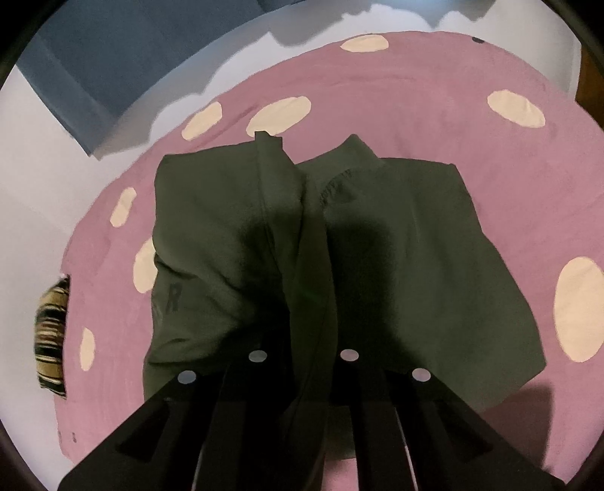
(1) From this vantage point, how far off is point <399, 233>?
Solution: 6.2 inches
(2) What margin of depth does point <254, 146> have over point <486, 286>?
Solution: 2.4 inches
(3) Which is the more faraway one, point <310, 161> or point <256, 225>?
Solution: point <310, 161>
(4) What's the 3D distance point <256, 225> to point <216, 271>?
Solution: 1.7 inches
